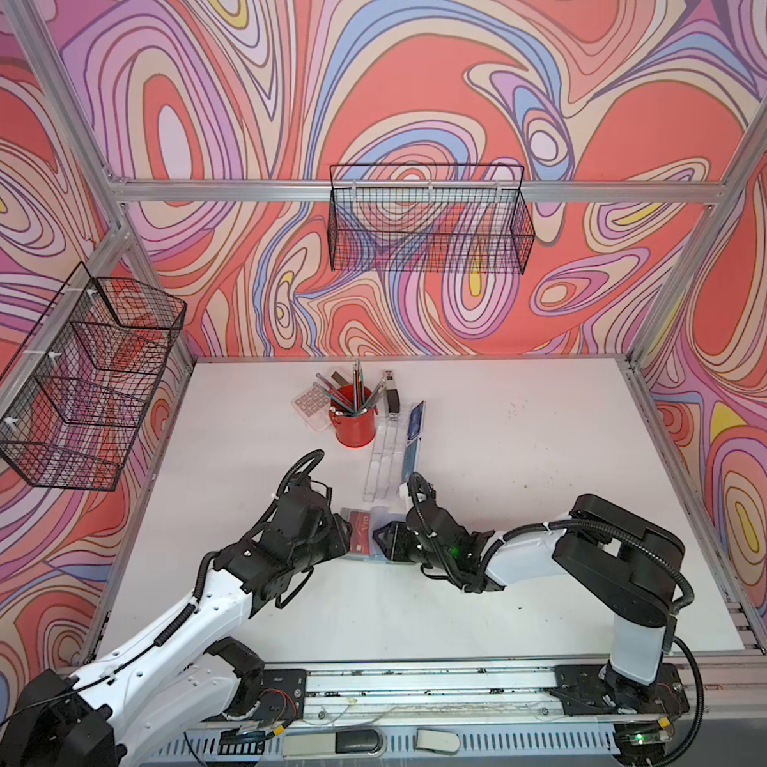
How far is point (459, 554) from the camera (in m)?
0.73
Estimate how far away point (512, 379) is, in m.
1.21
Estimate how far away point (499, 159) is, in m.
0.92
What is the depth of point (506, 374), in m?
1.21
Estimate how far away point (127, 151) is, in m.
0.88
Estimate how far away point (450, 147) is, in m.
0.90
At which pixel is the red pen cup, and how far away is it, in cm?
(353, 415), 100.5 cm
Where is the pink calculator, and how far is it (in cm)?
(313, 403), 112.2 cm
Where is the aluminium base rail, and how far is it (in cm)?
(645, 710), 66.2 cm
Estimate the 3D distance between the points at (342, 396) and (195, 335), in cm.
47.7
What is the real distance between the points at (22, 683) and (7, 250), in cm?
64.1
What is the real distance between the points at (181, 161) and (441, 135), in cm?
49.8
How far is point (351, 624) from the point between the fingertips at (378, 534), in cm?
16.5
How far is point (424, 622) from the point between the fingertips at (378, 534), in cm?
17.7
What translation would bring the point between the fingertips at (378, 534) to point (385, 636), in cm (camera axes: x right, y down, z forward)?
1.6, 14.7, -10.0
